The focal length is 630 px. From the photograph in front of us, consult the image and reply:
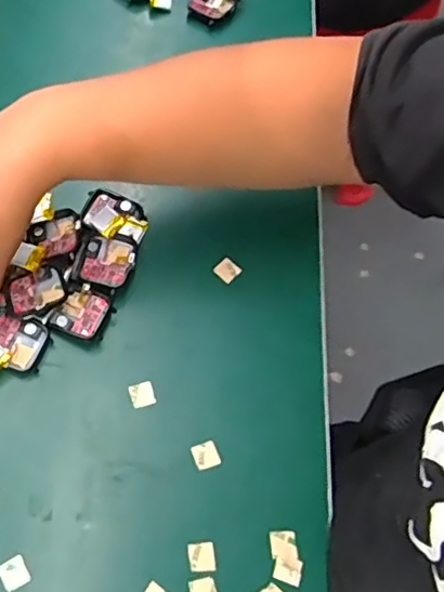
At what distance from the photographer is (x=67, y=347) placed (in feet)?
1.413

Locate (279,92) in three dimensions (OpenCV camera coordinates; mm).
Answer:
(31, -120, 377)

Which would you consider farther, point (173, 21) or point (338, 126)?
point (173, 21)

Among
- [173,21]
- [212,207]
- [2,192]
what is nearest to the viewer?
[2,192]

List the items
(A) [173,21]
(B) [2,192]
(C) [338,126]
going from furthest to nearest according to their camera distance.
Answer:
(A) [173,21]
(C) [338,126]
(B) [2,192]

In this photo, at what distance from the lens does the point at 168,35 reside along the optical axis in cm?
57.0

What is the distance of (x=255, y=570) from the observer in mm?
403

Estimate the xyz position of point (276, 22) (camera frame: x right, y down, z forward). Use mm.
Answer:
(47, -258, 600)

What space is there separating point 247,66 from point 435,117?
10.7 centimetres

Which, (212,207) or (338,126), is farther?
(212,207)

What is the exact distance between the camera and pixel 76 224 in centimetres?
45.1

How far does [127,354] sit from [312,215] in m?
0.180

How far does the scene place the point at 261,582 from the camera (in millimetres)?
402

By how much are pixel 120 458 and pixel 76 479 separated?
0.032 meters

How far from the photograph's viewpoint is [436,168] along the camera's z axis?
35.9cm

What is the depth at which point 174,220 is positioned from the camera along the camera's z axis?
48.2 centimetres

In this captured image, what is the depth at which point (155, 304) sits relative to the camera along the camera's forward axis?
1.493 ft

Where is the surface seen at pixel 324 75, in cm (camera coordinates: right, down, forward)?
(5.7, -13.1, 38.4)

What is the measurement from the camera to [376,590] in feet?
1.176

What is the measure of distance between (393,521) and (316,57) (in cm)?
26.4

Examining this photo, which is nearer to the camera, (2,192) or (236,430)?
(2,192)

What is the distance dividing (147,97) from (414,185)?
0.511ft

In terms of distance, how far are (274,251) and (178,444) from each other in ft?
0.547
